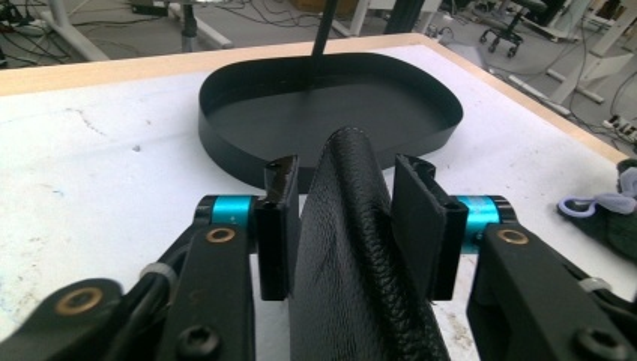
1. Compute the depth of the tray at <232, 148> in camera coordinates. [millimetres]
Roughly 234 millimetres.
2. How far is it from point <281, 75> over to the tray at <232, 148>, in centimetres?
About 14.7 centimetres.
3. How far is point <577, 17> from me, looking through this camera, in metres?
It's roughly 3.178 metres from the lens.
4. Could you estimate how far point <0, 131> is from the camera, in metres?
It's about 0.228 metres away.
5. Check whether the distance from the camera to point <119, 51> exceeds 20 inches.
yep
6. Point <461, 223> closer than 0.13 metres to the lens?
yep
